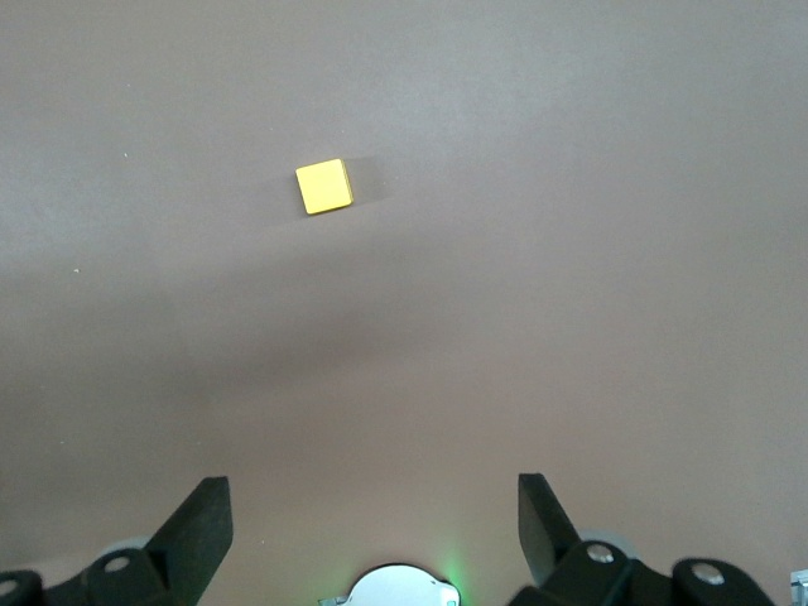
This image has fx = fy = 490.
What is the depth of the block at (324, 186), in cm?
53.2
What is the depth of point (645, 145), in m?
0.577
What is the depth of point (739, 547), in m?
0.740
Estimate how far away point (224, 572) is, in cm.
71.3
